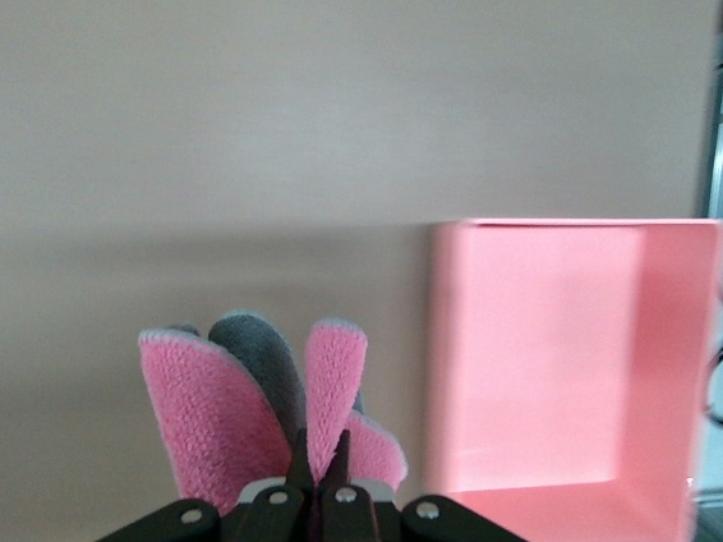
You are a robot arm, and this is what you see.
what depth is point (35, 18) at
Approx. 42.6 centimetres.

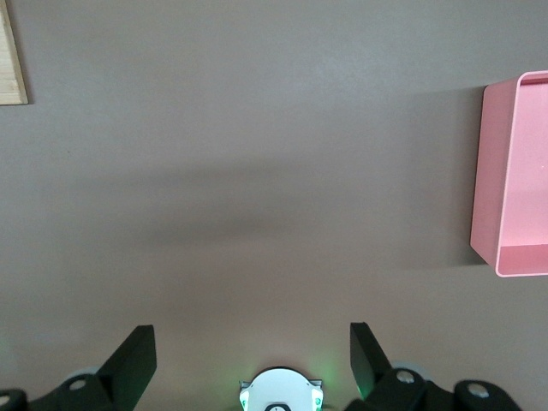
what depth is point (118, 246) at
Approx. 67.5 centimetres.

